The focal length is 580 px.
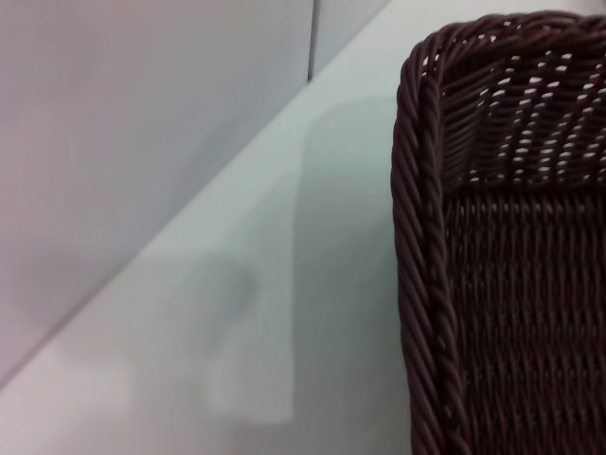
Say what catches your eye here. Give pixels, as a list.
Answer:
- basket (492, 237)

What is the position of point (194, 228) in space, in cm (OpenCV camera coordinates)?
(-6.3, -0.1, 35.6)

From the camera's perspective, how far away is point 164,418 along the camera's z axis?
317 mm

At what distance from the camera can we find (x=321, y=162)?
1.229ft

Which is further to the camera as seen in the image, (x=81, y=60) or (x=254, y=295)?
(x=254, y=295)

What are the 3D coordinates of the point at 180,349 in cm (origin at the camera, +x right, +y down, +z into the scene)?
(-6.6, 6.8, 32.8)

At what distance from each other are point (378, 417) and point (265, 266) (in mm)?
107

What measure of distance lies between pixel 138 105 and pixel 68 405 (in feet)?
0.550

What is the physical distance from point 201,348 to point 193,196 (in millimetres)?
94

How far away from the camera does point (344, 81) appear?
15.78 inches

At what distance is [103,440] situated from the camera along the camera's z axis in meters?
0.311

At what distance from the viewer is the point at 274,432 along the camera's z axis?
1.042 ft

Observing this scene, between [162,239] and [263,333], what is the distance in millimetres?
85

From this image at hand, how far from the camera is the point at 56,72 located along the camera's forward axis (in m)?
0.211

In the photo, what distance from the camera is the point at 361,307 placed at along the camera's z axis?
1.117 feet

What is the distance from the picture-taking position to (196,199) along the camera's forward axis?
1.191 ft
